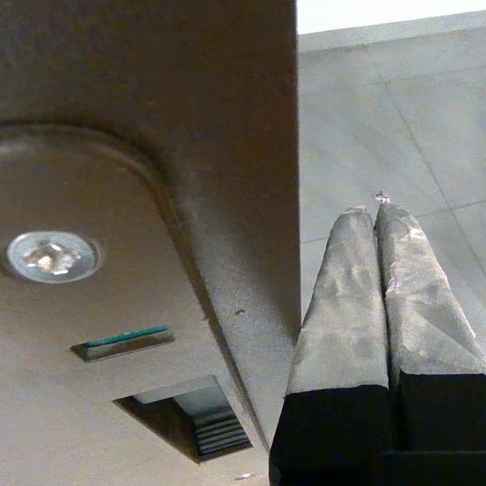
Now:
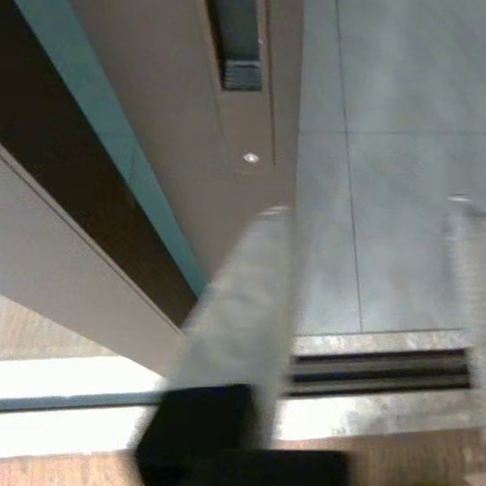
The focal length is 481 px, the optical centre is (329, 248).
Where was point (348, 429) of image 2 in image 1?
out of view
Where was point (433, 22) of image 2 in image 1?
[325, 123]
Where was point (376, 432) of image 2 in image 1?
out of view
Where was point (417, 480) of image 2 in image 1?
out of view
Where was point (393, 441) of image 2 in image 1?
out of view
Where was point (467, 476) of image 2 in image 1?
out of view
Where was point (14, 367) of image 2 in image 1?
out of view
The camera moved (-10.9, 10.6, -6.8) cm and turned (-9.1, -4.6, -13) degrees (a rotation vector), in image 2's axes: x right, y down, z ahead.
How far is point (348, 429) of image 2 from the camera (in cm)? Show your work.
Match in image 1: out of view, so can't triangulate
Depth by eye ≈ 116.6 cm
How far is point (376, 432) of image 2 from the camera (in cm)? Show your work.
Match in image 1: out of view, so can't triangulate
Depth by eye ≈ 115.0 cm
